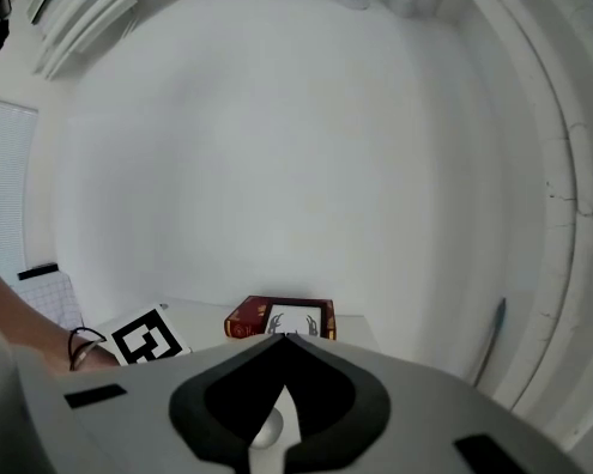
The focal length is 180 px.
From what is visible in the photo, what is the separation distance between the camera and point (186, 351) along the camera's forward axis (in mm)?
132

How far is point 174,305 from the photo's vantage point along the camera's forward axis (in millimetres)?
550

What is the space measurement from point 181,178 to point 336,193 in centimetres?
53.9

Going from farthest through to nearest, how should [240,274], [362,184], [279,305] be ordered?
[240,274] → [362,184] → [279,305]

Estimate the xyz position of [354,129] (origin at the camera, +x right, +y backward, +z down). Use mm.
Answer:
(170, -482, -316)

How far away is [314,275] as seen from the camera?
0.532 m

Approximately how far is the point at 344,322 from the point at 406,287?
0.219 metres

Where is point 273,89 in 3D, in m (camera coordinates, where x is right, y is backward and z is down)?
(-0.070, -0.503, -0.488)

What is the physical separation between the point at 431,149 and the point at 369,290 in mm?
470

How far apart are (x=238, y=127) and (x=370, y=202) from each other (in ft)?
1.561

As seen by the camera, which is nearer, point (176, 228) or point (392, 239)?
point (392, 239)

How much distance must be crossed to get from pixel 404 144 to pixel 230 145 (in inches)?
21.09

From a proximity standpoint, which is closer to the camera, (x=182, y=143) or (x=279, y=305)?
(x=279, y=305)

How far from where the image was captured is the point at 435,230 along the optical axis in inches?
18.39

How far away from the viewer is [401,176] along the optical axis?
47.3 centimetres

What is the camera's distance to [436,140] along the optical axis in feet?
1.457

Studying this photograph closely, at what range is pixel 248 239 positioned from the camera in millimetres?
553

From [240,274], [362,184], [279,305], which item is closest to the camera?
[279,305]

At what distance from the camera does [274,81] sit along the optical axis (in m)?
0.500

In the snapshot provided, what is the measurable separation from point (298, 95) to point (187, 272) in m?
0.721

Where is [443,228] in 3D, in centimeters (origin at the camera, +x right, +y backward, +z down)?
(44.2, -46.2, -3.2)

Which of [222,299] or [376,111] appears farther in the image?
[222,299]

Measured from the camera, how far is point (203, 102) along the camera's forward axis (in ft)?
1.771
